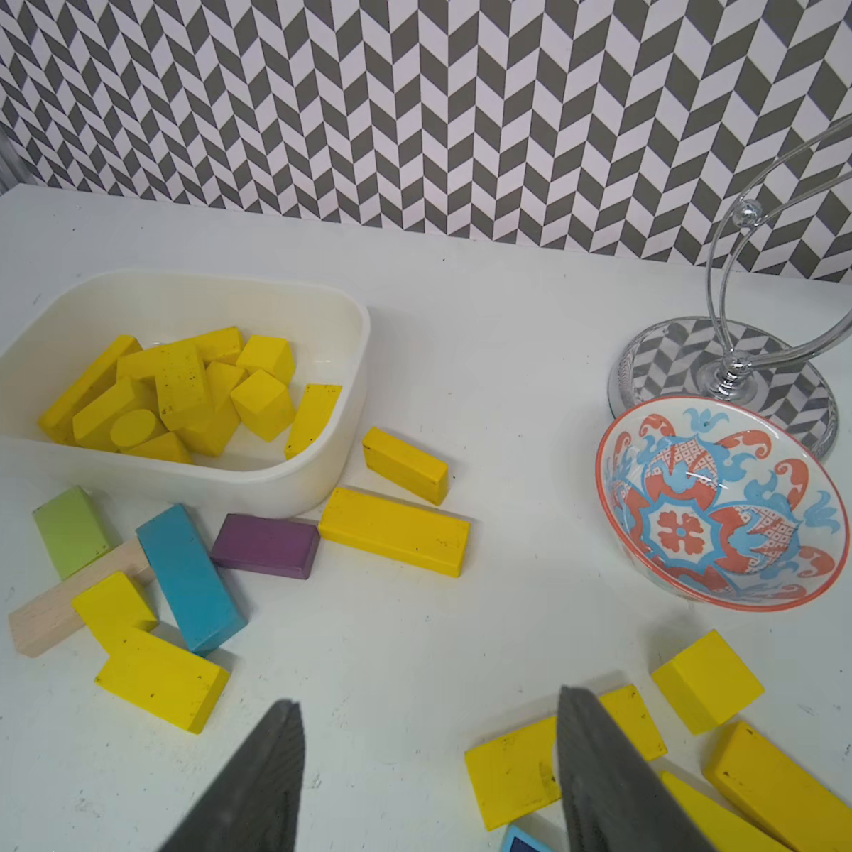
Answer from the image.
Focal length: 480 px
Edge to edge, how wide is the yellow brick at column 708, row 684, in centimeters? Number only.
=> 3.9
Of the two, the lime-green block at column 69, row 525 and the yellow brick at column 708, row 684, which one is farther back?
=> lime-green block
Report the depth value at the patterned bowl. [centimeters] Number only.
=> 29.2
